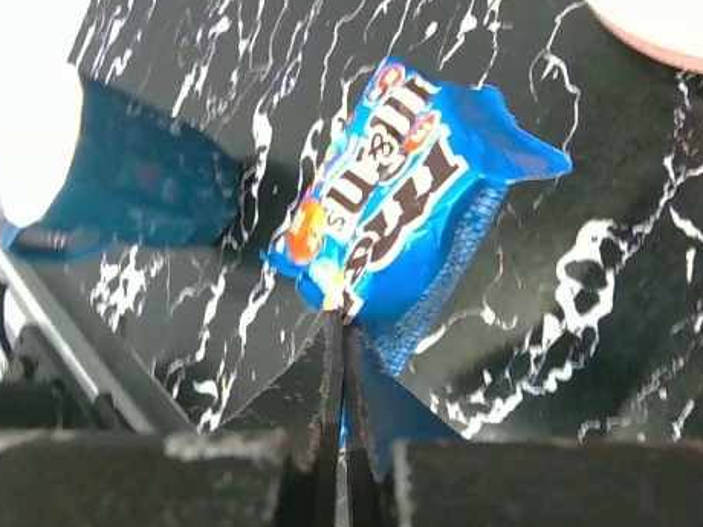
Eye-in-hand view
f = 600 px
does the point at 662,145 sit closer to the lens than the point at 173,151 does
yes
Can you tell how far the point at 625,420 is from the camera? (Unit: cm)
21.0
How distant is the point at 625,420 from the point at 662,145? (Unit: cm)
10.1
i need the depth for the point at 529,430
(Unit: cm)
23.3
how far the point at 266,232 from the point at 173,151
(Unit: cm)
6.8
